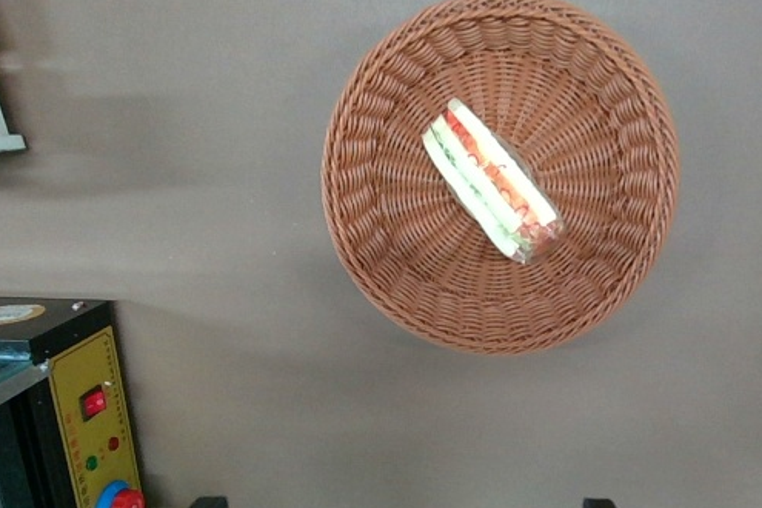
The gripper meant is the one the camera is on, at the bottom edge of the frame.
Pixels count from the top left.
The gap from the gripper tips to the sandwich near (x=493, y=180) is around 33.0 centimeters.
